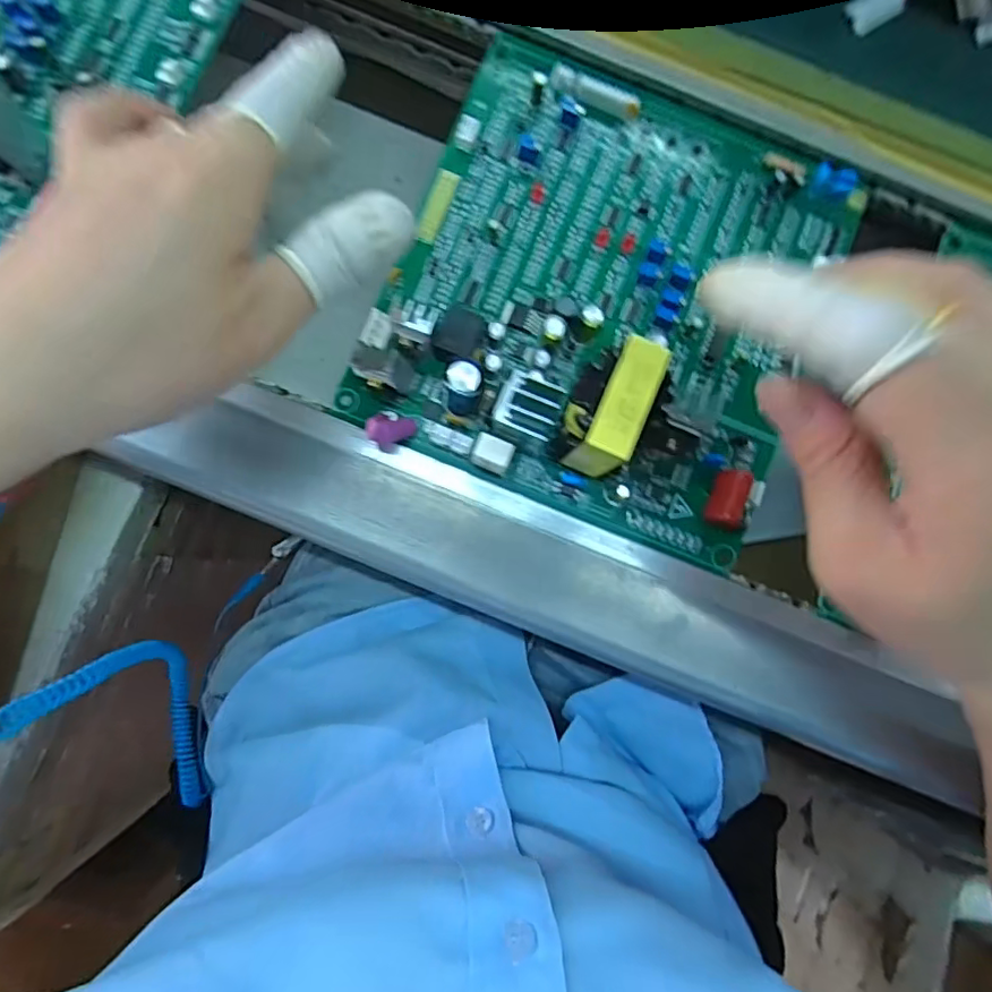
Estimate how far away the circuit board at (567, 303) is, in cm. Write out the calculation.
Opposite edges: (361, 329), (774, 492)
True size ≈ 17.3 cm
Size in pixels = √((774 − 361)² + (492 − 329)²) = 444 px
Focal length ≈ 630 px
Depth = focal length × true size / size in pixels = 630 × 17.3 / 444 = 24.5 cm
